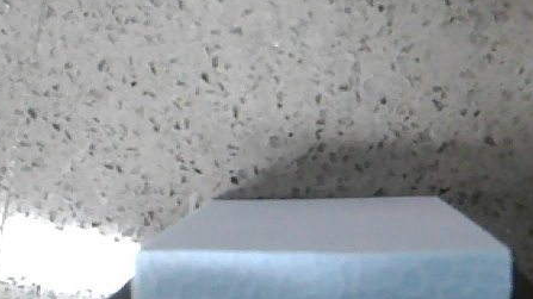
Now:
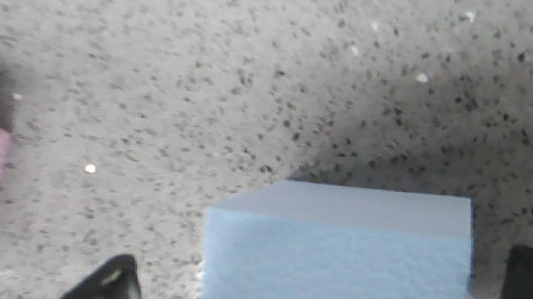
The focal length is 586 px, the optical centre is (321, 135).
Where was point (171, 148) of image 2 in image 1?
out of view
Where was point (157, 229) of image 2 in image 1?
out of view
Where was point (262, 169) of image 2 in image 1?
out of view
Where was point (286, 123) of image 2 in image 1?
out of view
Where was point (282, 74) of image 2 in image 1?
out of view
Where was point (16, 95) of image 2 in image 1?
out of view
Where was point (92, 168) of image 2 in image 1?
out of view
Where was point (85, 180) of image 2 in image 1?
out of view
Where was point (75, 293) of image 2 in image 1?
on the gripper
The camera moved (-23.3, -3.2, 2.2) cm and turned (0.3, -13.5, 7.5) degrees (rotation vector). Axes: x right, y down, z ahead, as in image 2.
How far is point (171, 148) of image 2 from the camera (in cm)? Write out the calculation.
In image 1: out of view, so can't triangulate
Estimated depth ≈ 20.1 cm
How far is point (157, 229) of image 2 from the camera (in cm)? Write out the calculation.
In image 1: out of view, so can't triangulate
Estimated depth ≈ 20.3 cm
